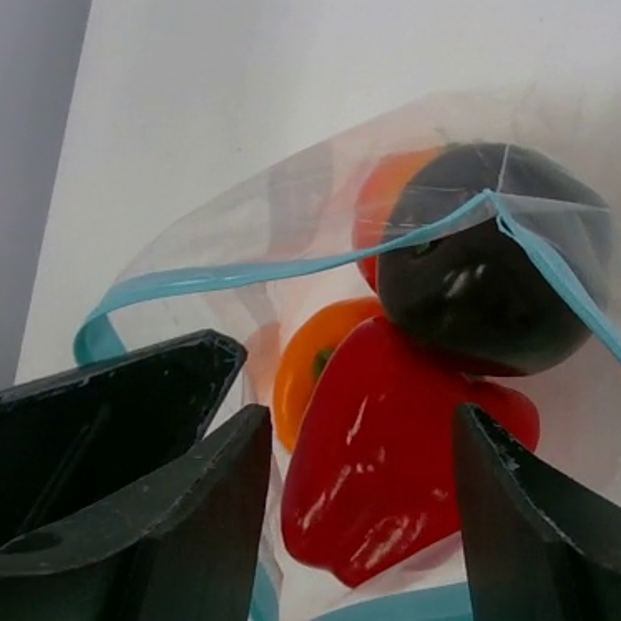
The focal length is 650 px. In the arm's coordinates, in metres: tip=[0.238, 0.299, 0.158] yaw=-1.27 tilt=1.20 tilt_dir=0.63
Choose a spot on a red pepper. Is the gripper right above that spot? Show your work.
Red pepper: at (394, 455)
Going straight down, the gripper lands at: (598, 436)
Gap right in the image ≈ -0.022 m
Gap up in the image ≈ -0.008 m
Image right, in the arm's axes = (cos(yaw), sin(yaw)) = (cos(-1.27), sin(-1.27)) = (0.296, -0.955)
Image up, in the arm's axes = (-sin(yaw), cos(yaw)) = (0.955, 0.296)
Move = gap right × image right + gap up × image up = -0.022 × (0.296, -0.955) + (-0.008) × (0.955, 0.296) = (-0.014, 0.019) m
Goal = tip + move = (0.238, 0.299) + (-0.014, 0.019) = (0.224, 0.318) m
Distance to move = √((-0.014)² + 0.019²) = 0.024 m
Lined up (within 0.02 m)? 0.024 ≥ 0.02, so no
